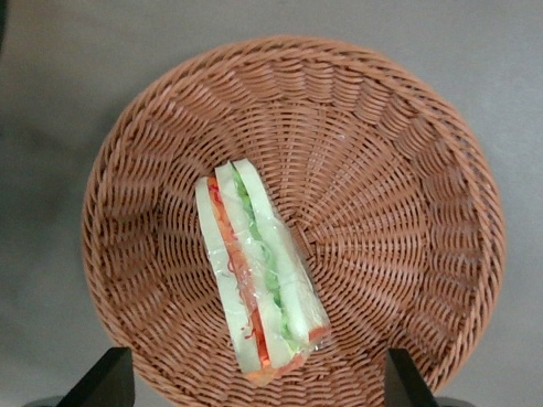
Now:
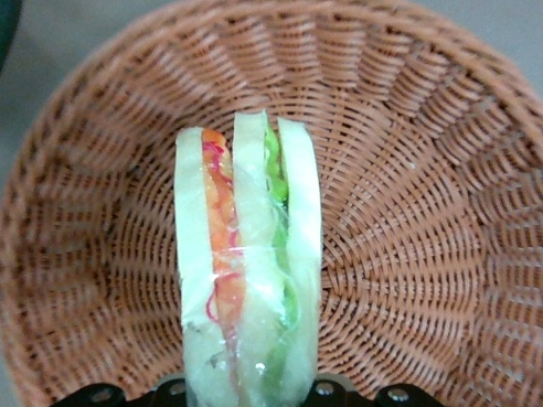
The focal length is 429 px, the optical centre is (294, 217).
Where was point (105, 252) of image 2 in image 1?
[158, 267]
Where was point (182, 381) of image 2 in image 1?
on the gripper
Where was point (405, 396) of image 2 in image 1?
on the gripper
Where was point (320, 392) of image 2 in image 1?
on the gripper
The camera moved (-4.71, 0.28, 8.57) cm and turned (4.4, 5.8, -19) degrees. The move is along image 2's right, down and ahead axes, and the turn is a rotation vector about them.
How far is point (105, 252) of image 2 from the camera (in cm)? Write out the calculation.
Same point in image 1: (158, 267)
Lens distortion: small
Corrected for the turn = (158, 267) rotated by (-4.4, -5.8, 19) degrees = (93, 246)
Disparity in x = 93 - 105 = -12 px
Pixels from centre = 93 - 294 = -201 px
Depth = (focal length × move right - pixels from centre × move ahead) / disparity = (429 × (-4.71) - (-201) × 8.57) / (-12) = (-2020.59 - (-1722.57)) / (-12) = -298.02 / (-12) = 24.8 cm
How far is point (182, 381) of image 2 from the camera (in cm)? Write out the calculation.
Same point in image 1: it moves with the camera, so can't triangulate
Depth ≈ 12.4 cm
